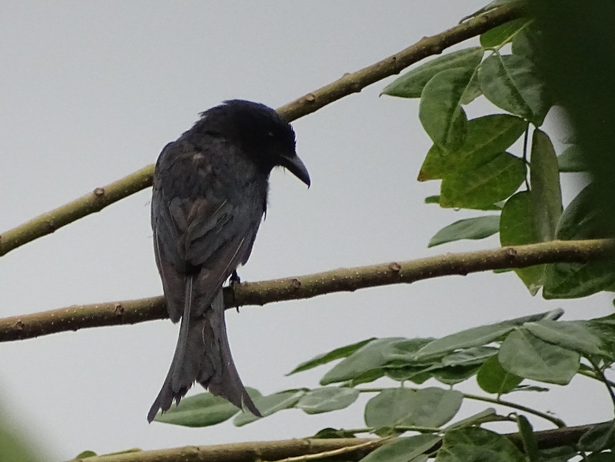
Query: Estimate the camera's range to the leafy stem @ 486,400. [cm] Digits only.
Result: 68.9
